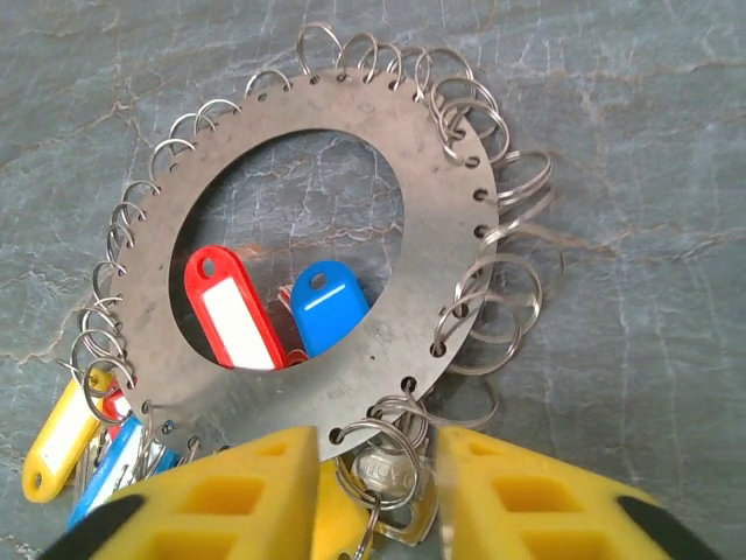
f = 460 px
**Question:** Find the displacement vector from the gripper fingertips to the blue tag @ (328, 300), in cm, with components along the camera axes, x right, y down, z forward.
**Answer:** (-1.5, -2.8, 3.9)

